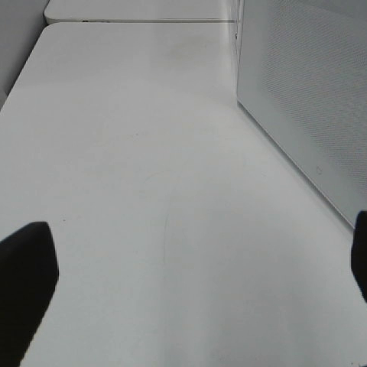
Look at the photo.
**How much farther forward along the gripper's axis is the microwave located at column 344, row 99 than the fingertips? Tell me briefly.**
24.9 cm or so.

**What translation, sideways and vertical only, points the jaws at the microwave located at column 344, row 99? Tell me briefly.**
Just 13.3 cm to the right and 0.5 cm up.

